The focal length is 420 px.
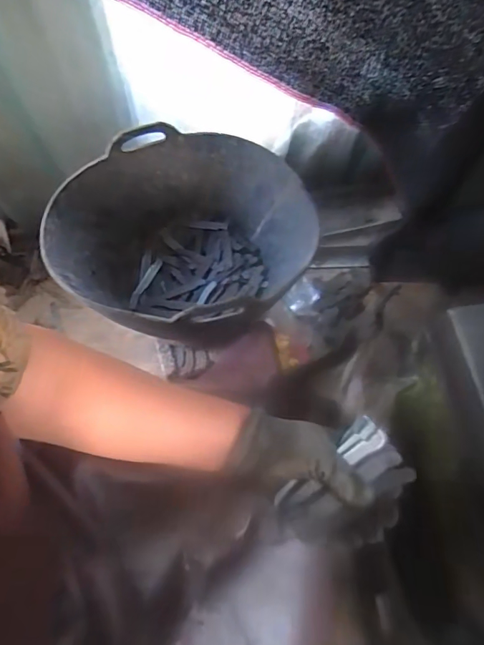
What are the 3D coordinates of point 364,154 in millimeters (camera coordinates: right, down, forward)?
(372, -513, 1256)

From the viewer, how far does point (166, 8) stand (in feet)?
2.094

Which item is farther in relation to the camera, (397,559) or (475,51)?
(475,51)

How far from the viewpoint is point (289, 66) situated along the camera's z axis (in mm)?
820

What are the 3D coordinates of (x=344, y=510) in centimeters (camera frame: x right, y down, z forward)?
(9.6, 17.6, 39.9)

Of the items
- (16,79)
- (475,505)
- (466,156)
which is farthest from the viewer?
(466,156)

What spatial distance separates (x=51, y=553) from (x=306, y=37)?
88.1 centimetres

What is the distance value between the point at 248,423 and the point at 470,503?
0.284 meters

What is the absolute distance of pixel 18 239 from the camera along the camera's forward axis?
1278 millimetres

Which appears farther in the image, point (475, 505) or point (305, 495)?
point (475, 505)

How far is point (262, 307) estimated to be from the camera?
63.1cm

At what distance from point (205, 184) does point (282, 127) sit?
0.427 meters

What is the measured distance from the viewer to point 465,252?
1.289m

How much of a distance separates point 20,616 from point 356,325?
1.098 metres

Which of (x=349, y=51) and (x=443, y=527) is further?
(x=349, y=51)

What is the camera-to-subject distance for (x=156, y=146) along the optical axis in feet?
2.423

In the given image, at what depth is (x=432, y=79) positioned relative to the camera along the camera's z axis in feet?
3.203

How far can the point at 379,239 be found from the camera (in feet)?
4.375

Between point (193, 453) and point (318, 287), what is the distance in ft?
3.171

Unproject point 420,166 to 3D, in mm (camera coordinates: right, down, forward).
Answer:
(527, -462, 1213)

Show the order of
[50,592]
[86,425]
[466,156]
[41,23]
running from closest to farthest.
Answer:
[50,592], [86,425], [41,23], [466,156]

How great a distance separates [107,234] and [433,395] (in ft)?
2.034

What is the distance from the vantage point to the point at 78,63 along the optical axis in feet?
2.661
